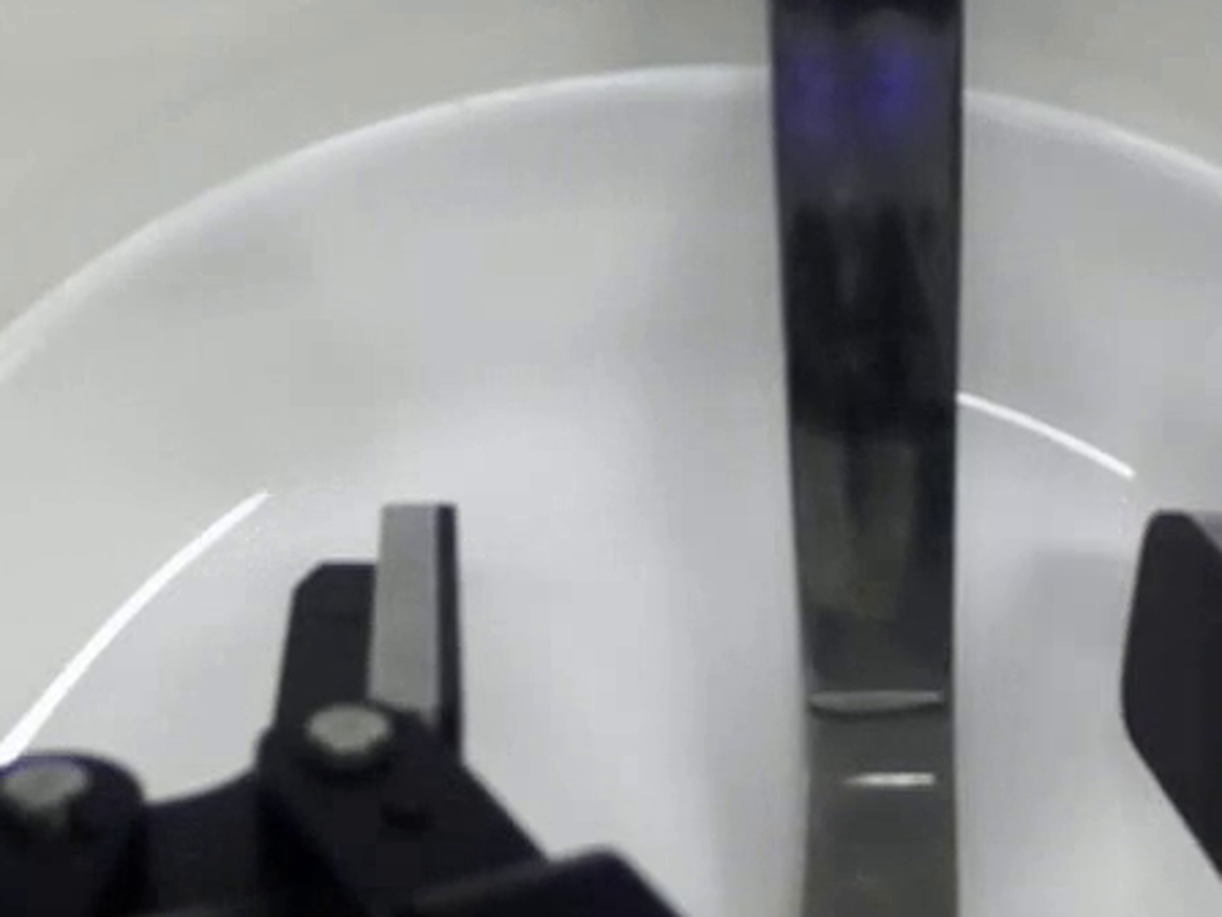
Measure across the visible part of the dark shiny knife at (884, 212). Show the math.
Actual size ≈ 1.4 cm
Opposite edges: (778, 212), (961, 212)
Size in the image = 961 - 778 = 183 px
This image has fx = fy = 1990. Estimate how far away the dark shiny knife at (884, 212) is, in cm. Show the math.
Depth = focal length × actual size / size in the image = 1990 × 1.4 / 183 = 15.2 cm
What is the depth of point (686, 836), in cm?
18.8
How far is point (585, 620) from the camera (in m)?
0.184
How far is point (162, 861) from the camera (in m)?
0.116
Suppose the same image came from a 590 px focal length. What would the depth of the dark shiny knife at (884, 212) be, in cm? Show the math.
Depth = focal length × actual size / size in the image = 590 × 1.4 / 183 = 4.5 cm
